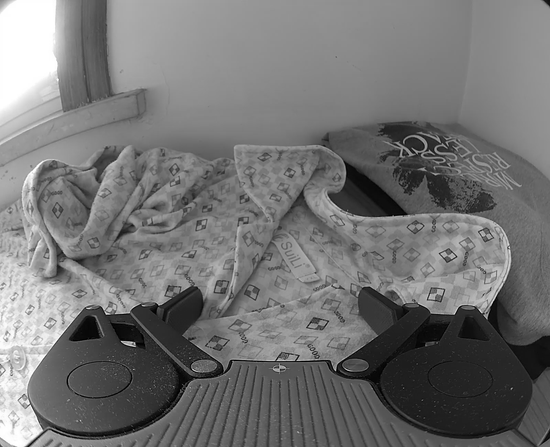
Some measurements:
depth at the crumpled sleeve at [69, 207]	20.5 cm
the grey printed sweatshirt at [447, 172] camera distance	23.9 cm
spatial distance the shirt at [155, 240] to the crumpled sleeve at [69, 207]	11.3 cm
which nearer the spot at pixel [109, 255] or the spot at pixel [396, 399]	the spot at pixel [396, 399]
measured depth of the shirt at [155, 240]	24.8 cm
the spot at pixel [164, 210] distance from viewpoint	26.5 cm
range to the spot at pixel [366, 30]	29.1 cm
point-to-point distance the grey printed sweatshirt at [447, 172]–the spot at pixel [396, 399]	27.6 cm
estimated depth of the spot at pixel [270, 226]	24.9 cm
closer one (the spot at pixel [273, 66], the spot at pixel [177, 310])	the spot at pixel [177, 310]
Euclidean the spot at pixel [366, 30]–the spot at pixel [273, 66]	17.7 cm
